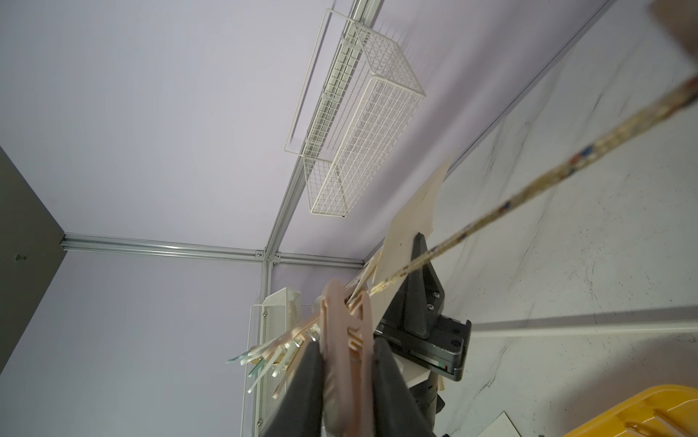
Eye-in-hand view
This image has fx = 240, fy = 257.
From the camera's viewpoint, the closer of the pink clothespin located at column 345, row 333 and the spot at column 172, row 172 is the pink clothespin located at column 345, row 333.
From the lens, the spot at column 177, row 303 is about 72.5 centimeters away.
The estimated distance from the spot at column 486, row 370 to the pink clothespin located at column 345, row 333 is 57.5 centimeters.
